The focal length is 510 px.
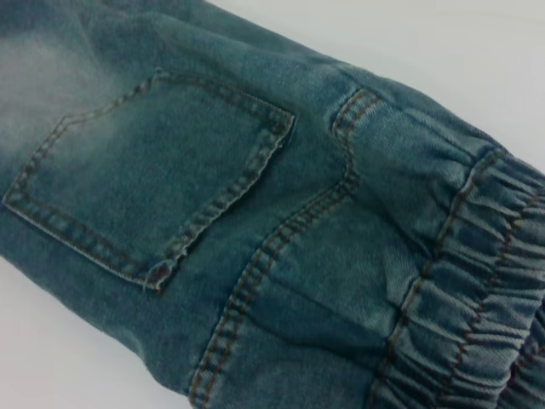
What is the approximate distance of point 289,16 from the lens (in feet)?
1.067

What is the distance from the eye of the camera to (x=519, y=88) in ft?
0.922

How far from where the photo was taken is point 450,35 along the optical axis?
303 mm

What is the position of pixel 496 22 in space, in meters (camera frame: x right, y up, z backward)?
(0.127, 0.107, -0.305)

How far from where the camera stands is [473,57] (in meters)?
0.295

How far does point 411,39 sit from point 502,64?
2.07 inches

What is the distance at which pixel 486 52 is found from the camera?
295mm

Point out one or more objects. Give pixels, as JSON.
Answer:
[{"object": "gathered elastic band", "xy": [477, 290]}]

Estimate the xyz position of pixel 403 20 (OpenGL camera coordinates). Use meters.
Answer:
(0.075, 0.111, -0.311)

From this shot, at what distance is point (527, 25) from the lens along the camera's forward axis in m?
0.301

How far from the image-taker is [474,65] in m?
0.292

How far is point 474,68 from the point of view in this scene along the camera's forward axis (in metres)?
0.291
